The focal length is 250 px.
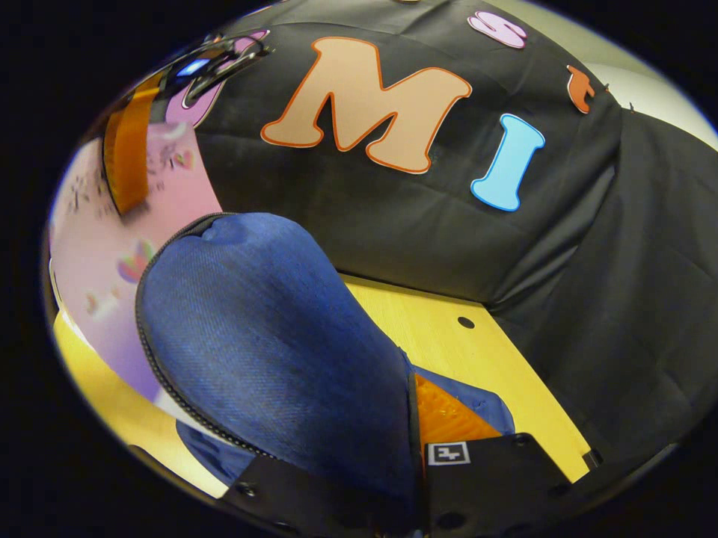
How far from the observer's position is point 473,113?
1.298ft

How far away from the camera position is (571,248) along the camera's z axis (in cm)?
62.4

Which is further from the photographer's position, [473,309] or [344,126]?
[473,309]

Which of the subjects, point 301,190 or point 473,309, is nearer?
point 301,190

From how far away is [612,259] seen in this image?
19.49 inches

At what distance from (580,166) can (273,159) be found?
87.4 centimetres

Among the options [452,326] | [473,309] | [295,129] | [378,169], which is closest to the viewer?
[295,129]

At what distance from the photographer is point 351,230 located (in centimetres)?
55.3

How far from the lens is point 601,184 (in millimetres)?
478

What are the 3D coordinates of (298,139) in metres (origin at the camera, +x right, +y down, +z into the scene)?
(-0.134, -0.287, 0.407)

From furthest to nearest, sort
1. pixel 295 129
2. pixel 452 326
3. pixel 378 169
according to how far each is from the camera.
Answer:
pixel 452 326, pixel 378 169, pixel 295 129

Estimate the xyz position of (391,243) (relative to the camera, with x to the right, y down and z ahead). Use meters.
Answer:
(0.078, -0.069, 0.581)

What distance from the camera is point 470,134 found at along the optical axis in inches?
16.95

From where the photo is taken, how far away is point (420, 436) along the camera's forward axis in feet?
0.254

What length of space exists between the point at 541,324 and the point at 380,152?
3.058 ft

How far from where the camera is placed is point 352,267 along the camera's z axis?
24.03 inches

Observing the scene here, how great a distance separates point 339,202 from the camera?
512mm

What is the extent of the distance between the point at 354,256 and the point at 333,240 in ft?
0.233

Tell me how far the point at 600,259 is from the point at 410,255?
2.381 ft

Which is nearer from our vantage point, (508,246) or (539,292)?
(508,246)

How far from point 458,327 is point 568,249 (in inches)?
21.78

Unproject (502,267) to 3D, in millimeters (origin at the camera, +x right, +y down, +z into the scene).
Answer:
(438, -7, 647)

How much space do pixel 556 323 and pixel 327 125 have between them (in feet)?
3.458
